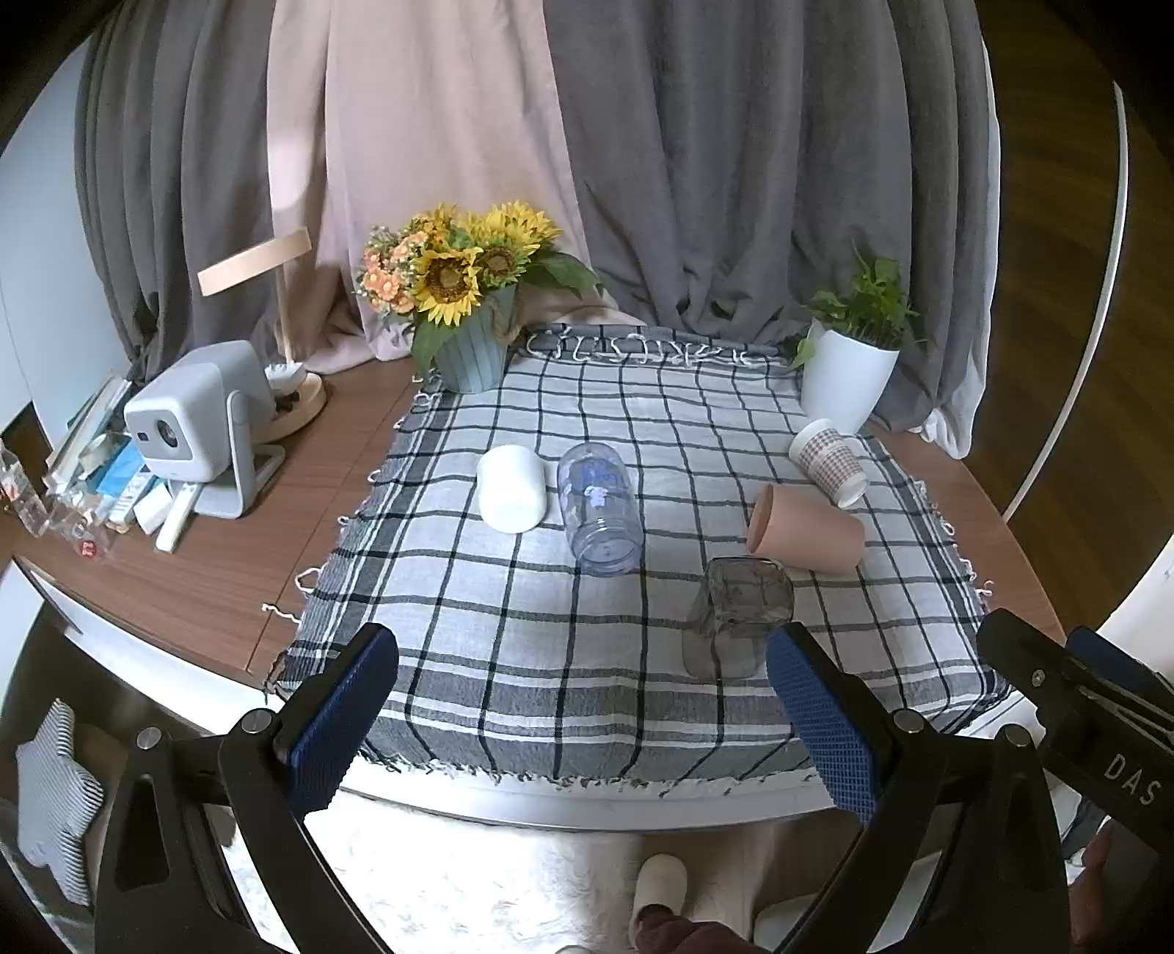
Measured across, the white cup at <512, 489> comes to 0.07 m.
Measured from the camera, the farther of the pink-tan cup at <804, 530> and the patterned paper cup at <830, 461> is the patterned paper cup.
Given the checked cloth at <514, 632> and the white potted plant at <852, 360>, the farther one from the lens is the white potted plant.
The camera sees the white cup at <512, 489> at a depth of 0.40 m.
